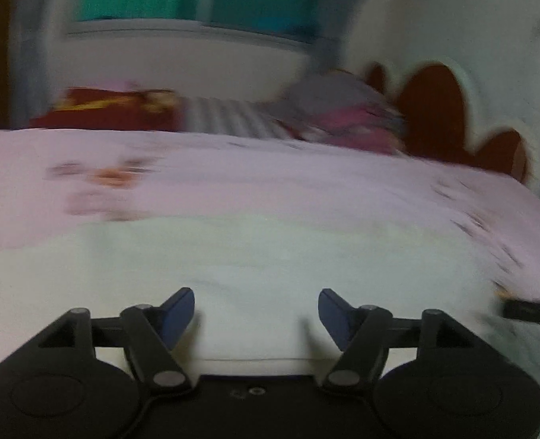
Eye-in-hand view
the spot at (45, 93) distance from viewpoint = 128 cm.
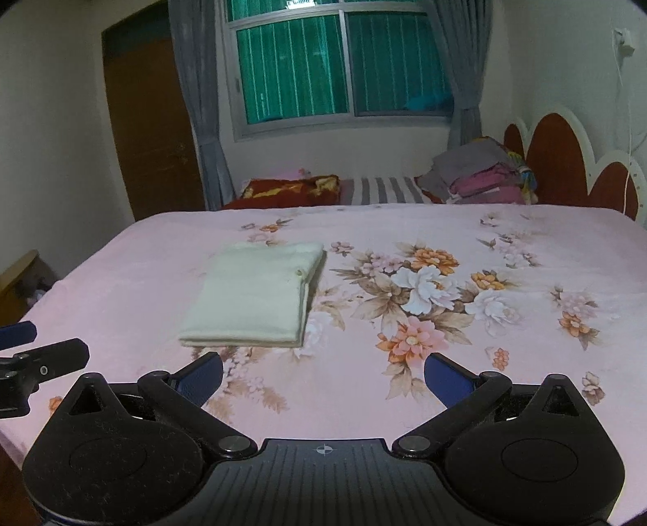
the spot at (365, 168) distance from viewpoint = 213 cm.
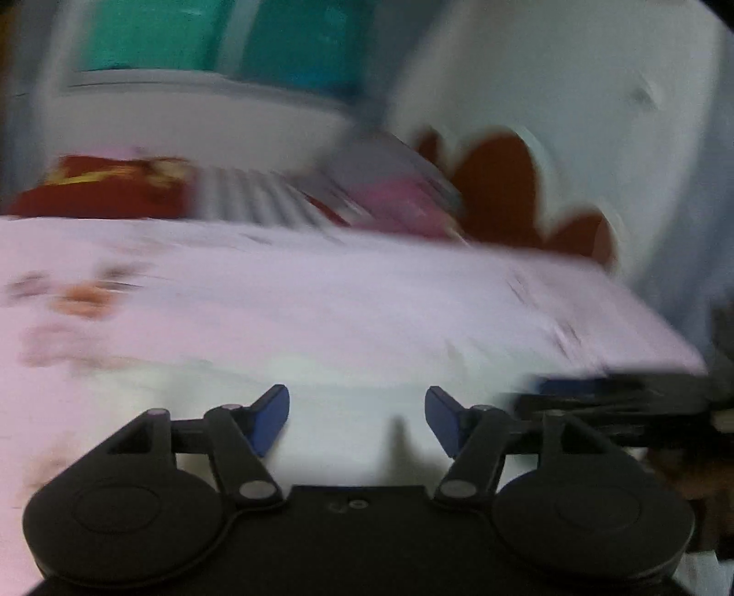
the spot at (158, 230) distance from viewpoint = 31 cm.
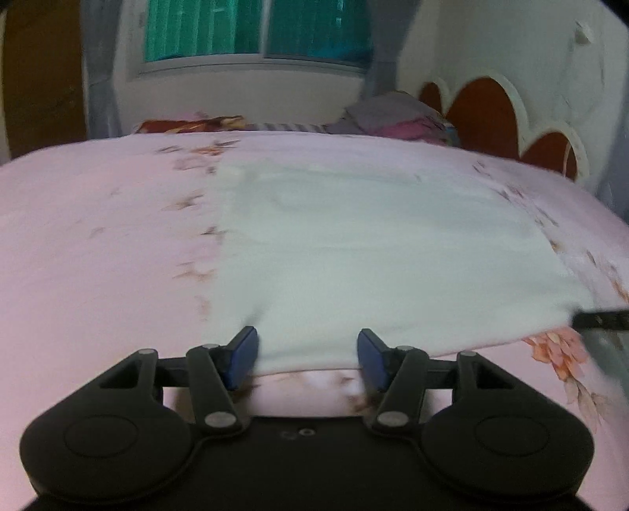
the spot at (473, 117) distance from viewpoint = 130 cm.
